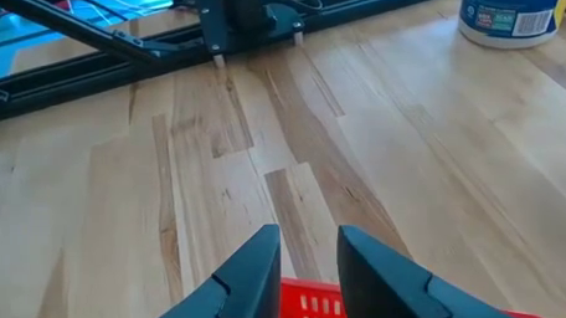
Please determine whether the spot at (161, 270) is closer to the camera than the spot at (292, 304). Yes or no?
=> no
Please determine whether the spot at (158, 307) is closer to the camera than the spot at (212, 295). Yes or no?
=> no
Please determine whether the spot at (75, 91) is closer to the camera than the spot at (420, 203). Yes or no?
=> no
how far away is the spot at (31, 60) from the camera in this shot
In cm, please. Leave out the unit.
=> 60
